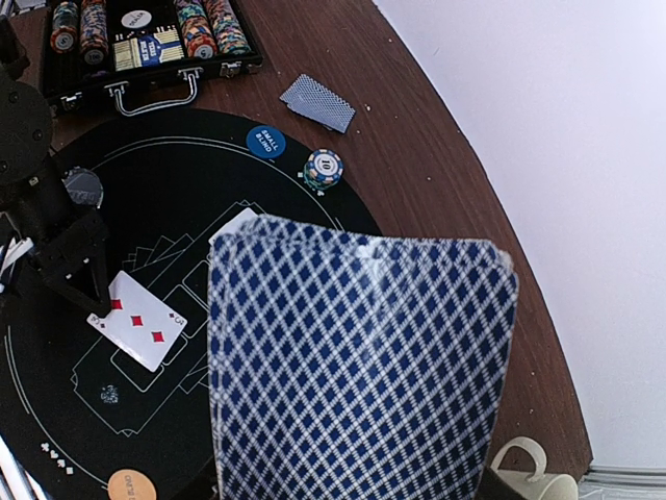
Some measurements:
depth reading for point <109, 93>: 13.0 in
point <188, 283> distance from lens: 12.9 in
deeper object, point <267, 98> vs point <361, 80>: Point <361, 80>
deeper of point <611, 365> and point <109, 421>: Point <611, 365>
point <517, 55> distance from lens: 17.6 in
